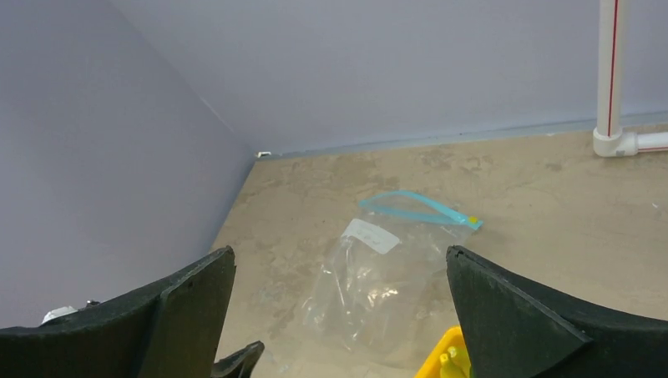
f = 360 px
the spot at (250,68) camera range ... 0.742 m
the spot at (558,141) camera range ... 0.575 m
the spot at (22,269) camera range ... 0.599 m
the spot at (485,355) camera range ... 0.107 m
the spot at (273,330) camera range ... 0.635 m
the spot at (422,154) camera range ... 0.701 m
